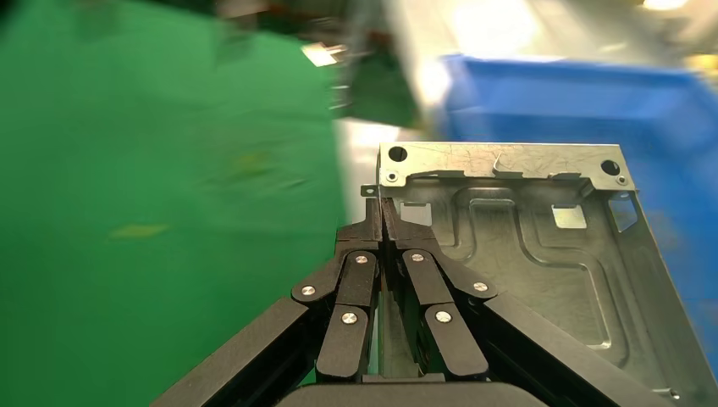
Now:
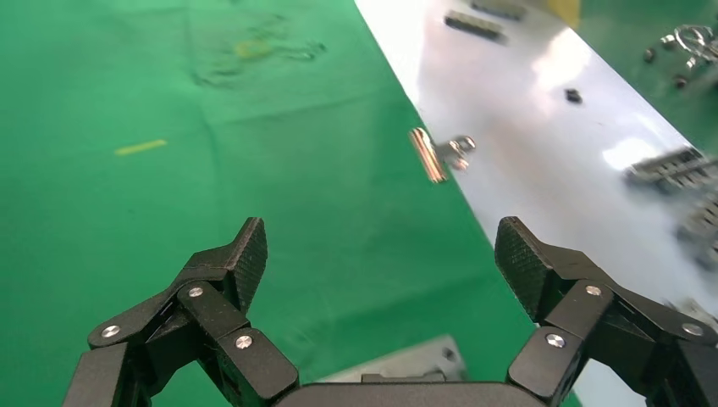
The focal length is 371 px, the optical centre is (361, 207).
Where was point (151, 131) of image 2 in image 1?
[157, 224]
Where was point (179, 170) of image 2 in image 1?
[172, 265]
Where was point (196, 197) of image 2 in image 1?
[180, 292]
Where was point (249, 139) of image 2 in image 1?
[231, 248]
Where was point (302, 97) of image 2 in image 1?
[280, 218]
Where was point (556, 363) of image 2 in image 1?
on the gripper
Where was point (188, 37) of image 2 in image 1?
[203, 140]
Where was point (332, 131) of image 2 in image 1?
[295, 255]
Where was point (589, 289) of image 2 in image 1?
on the gripper
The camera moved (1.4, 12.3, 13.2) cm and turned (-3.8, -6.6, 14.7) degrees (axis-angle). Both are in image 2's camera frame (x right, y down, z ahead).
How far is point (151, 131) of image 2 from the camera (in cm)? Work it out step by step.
Match in image 1: (157, 224)
Lens distortion: small
With the camera's turn undone = (157, 224) rotated by (3.8, 6.6, -14.7) degrees = (217, 242)
Shift in y = 242 - 131 = 111 px
Pixels from centre = 242 - 207 = 35 px
Depth = (focal length · move down - pixels from centre · move ahead) / shift = (371 · 12.3 - 35 · 13.2) / 111 = (4563.3 - 462) / 111 = 4101.3 / 111 = 36.9 cm
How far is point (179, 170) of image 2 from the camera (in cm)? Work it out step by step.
Match in image 1: (172, 265)
Lens distortion: small
With the camera's turn undone = (172, 265) rotated by (3.8, 6.6, -14.7) degrees = (241, 276)
Shift in y = 276 - 170 = 106 px
Pixels from centre = 276 - 207 = 69 px
Depth = (focal length · move down - pixels from centre · move ahead) / shift = (371 · 12.3 - 69 · 13.2) / 106 = (4563.3 - 910.8) / 106 = 3652.5 / 106 = 34.5 cm
